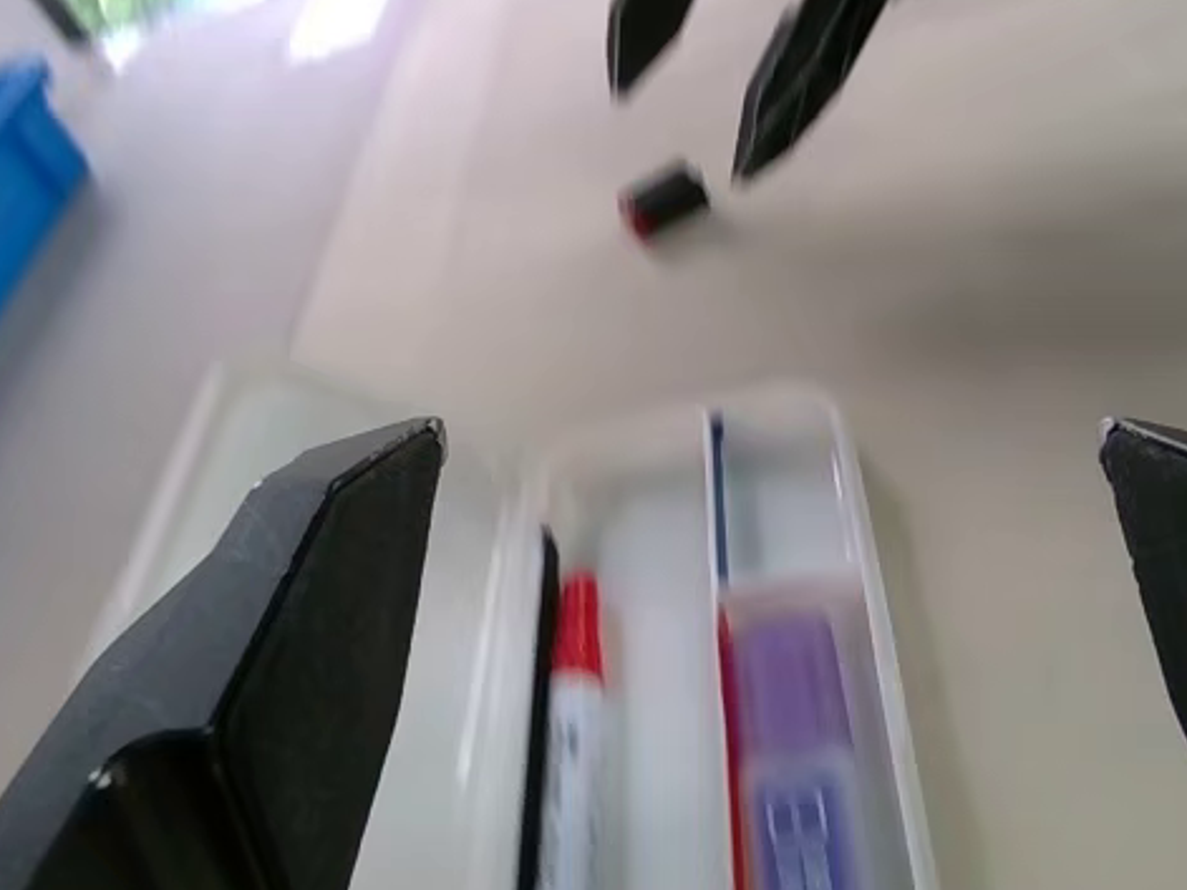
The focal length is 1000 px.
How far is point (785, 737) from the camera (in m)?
0.219
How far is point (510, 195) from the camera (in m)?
0.424
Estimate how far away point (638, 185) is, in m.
0.375
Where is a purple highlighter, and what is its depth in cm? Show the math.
Position in the image: (802, 810)
Edge pixels: (745, 793), (855, 781)
Size in the image = sqrt((855 - 745)^2 + (793 - 781)^2) = 111 px
Physical size: about 2.4 cm
Depth = focal length * physical size / size in the image = 1000 * 2.4 / 111 = 21.6 cm
